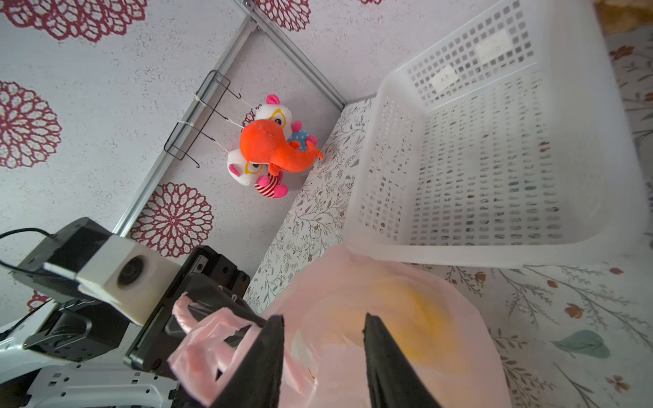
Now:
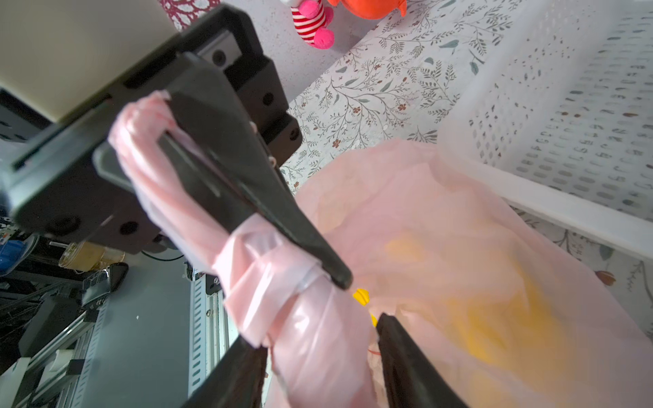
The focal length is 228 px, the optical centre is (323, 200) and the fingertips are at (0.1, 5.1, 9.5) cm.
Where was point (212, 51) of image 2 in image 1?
[196, 266]
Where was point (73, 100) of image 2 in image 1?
[147, 313]
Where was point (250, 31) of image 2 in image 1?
[209, 249]
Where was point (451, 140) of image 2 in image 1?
[351, 236]
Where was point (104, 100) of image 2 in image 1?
[160, 307]
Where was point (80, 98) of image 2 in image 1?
[150, 311]
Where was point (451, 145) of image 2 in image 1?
[353, 240]
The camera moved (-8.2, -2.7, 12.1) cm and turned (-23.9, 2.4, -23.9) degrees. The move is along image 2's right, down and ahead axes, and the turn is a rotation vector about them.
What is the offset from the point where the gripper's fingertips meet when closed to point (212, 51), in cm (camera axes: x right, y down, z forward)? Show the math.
In image 1: (196, 266)
Lens distortion: small, but non-square pixels can throw off triangulation
Estimated depth ≈ 9.3 cm
Right of the camera ≈ -4.5 cm
Down from the camera ≈ -5.6 cm
Offset = (right, down, depth) − fingertips = (-4.5, -5.6, 9.3) − (0.1, 5.1, 9.5) = (-4.6, -10.7, -0.2) cm
Between the fingers? no
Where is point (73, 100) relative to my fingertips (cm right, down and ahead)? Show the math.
In image 1: (147, 313)
Lens distortion: small
Without the rotation = (147, 313) rotated by (23.9, -2.4, 23.9) degrees = (129, 135)
Shift in x = 129 − 73 = 56 px
Pixels from centre = 129 − 323 = -194 px
Depth = (focal length × move right − pixels from centre × move ahead) / shift = (228 × (-8.2) − (-194) × 12.1) / 56 = (-1869.6 − (-2347.4)) / 56 = 477.8 / 56 = 8.5 cm
Right of the camera ≈ -9.3 cm
Down from the camera ≈ -3.5 cm
Offset = (right, down, depth) − fingertips = (-9.3, -3.5, 8.5) − (0.1, 5.1, 9.5) = (-9.4, -8.6, -1.0) cm
Between the fingers? no
